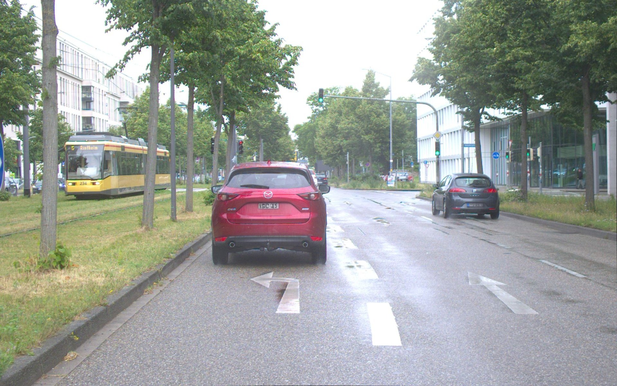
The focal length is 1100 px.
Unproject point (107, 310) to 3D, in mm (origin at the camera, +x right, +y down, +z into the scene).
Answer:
(-1977, 1200, 10922)

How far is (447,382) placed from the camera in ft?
26.7

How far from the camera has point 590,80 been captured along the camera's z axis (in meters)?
36.1

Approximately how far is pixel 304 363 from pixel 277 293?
4930mm

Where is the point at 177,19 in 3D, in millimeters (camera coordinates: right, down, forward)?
(-2768, -3610, 23576)

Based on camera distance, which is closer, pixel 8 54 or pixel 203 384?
pixel 203 384

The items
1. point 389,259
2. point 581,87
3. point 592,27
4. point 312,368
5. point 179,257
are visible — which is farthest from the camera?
point 581,87

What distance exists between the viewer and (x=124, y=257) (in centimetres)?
1669

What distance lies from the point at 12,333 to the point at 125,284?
3.78 m

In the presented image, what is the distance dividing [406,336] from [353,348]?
0.83m

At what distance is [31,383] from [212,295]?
20.6 ft

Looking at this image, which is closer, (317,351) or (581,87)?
(317,351)

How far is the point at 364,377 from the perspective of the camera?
8.33 m

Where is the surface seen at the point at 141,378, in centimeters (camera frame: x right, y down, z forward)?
(-125, 142, 833)

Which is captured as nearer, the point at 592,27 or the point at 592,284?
the point at 592,284

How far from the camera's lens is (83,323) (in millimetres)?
9927

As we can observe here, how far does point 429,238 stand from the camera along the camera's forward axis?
24450 mm

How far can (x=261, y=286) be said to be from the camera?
1476cm

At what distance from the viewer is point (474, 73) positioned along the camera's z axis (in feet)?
171

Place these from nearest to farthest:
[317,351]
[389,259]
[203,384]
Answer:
[203,384]
[317,351]
[389,259]

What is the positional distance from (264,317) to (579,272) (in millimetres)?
6796

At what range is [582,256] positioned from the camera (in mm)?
19212

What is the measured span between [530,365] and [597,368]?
0.52m
